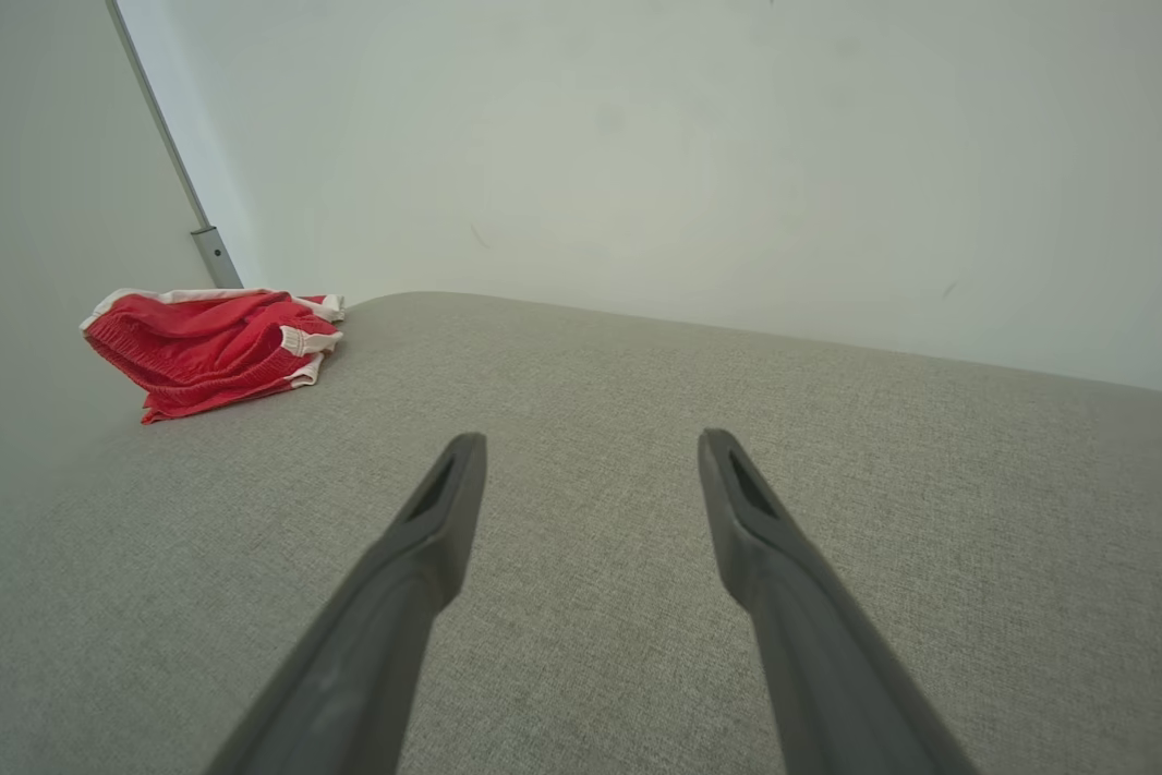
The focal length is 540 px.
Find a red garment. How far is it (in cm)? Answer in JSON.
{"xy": [215, 347], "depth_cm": 42.4}
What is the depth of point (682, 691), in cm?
18.1
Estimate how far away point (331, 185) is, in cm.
81.7
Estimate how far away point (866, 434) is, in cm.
28.4
